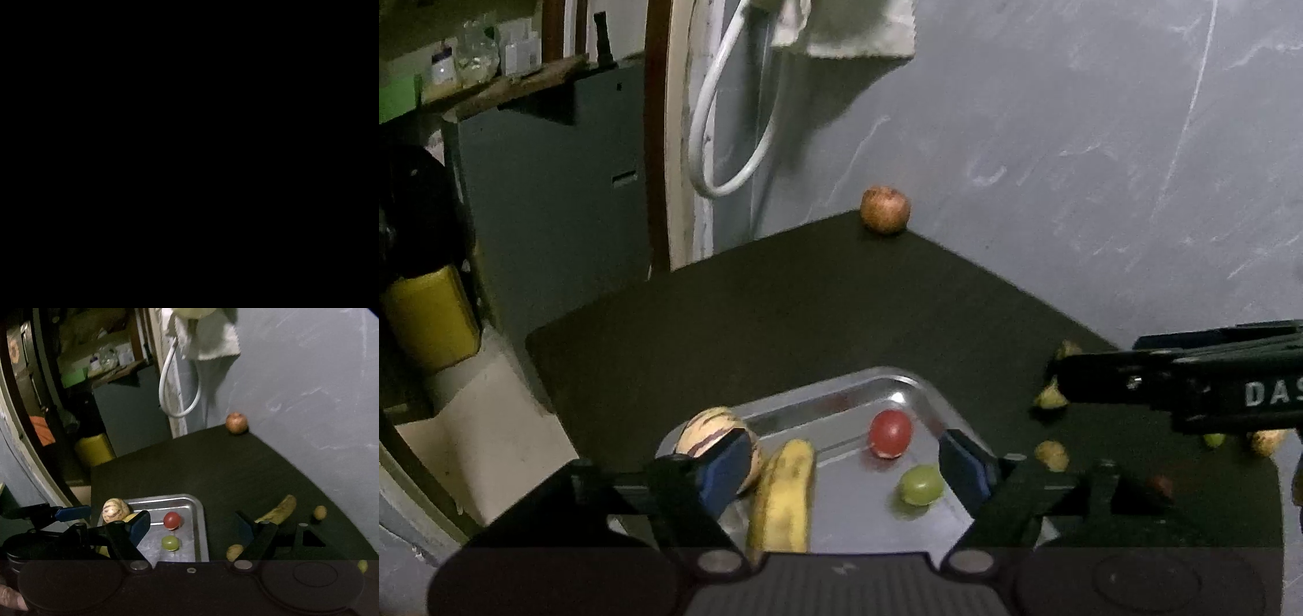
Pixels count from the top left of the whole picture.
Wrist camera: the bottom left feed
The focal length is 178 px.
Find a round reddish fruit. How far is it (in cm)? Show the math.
Pixel: (237, 423)
Edge pixels: (224, 424), (248, 422)
Size in pixels = sqrt((248 - 224)**2 + (424 - 422)**2) = 24 px
True size ~ 6.7 cm
Depth = focal length * true size / size in pixels = 178 * 6.7 / 24 = 49.7 cm
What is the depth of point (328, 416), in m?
0.248
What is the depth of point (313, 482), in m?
0.339
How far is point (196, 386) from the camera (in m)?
0.696
